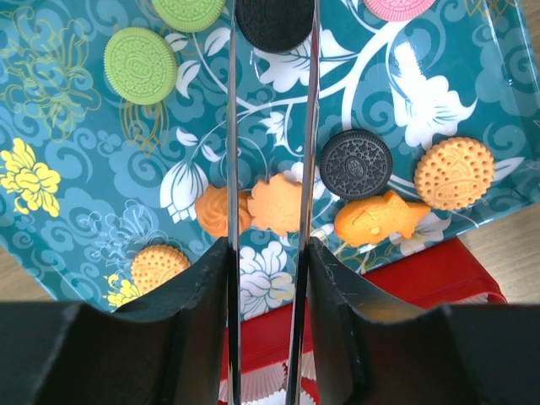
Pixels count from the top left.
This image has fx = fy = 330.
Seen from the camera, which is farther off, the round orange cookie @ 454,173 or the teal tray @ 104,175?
the teal tray
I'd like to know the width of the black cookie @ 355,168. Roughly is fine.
45 mm
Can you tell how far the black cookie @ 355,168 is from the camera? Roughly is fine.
206 mm
